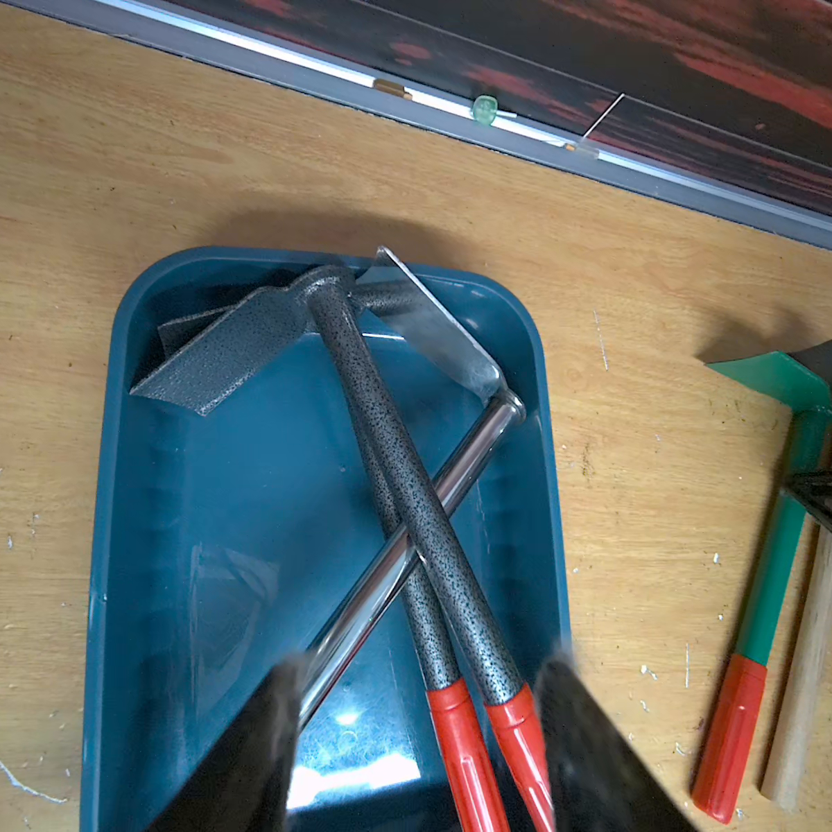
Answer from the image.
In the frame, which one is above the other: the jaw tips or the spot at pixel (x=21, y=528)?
The spot at pixel (x=21, y=528).
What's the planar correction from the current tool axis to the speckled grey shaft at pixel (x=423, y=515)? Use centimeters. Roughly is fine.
Right: 1 cm; down: 7 cm.
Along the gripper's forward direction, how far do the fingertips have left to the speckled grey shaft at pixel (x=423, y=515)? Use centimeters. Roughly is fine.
14 cm.
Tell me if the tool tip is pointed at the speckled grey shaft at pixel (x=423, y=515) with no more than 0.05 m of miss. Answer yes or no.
No.
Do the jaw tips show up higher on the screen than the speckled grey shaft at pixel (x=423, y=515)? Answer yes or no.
No.
